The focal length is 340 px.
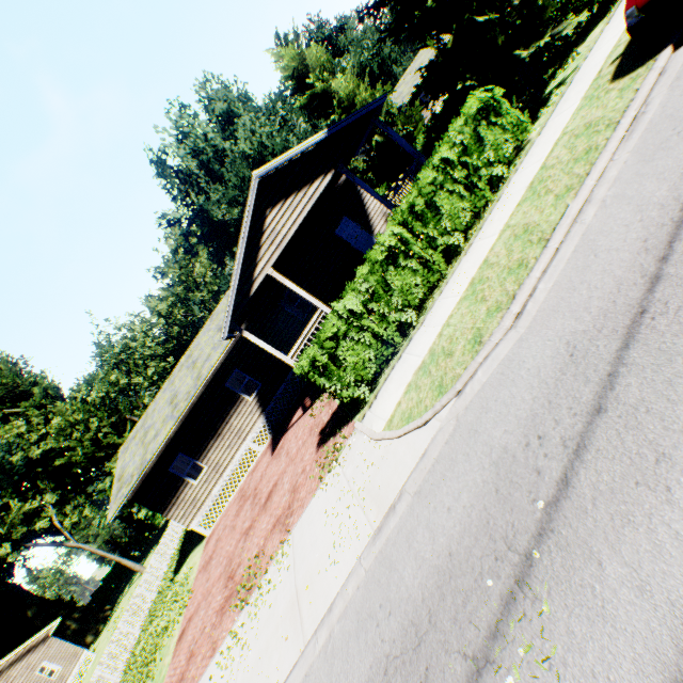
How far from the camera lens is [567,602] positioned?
285cm

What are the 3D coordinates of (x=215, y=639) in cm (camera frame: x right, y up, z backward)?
(-333, -785, -899)

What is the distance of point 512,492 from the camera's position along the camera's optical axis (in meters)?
3.88

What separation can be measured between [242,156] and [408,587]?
54141 millimetres

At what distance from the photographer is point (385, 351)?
9164mm

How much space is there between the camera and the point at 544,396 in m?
4.26

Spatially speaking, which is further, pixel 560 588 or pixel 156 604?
pixel 156 604

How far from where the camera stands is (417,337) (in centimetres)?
858

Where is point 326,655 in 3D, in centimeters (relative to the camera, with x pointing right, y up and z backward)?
(-22, -457, -496)

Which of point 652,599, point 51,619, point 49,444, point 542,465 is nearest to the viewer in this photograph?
point 652,599

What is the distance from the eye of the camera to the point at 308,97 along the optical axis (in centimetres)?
2023

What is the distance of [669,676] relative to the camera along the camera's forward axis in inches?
85.5

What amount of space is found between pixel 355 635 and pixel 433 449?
2.76 meters

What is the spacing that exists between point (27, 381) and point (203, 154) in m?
36.9

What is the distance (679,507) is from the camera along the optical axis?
2.59 m

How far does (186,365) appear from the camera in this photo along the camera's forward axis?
2014cm

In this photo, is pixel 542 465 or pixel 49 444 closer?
pixel 542 465

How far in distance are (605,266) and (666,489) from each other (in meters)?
3.12

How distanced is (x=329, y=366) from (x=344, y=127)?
9.99m

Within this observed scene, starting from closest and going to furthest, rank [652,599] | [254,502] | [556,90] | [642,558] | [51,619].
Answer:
1. [652,599]
2. [642,558]
3. [556,90]
4. [254,502]
5. [51,619]

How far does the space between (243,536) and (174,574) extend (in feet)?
38.9

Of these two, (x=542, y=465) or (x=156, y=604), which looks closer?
(x=542, y=465)

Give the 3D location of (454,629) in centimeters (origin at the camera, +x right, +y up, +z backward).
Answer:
(117, -300, -356)
